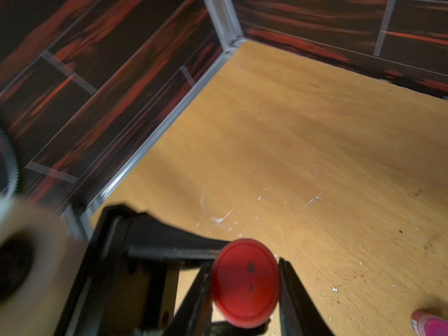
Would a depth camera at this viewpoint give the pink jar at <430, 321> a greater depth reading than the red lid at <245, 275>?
Yes
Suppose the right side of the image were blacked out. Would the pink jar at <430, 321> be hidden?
Yes
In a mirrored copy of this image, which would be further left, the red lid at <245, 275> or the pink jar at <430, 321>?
The pink jar
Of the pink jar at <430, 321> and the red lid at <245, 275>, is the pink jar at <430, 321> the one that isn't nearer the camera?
Yes
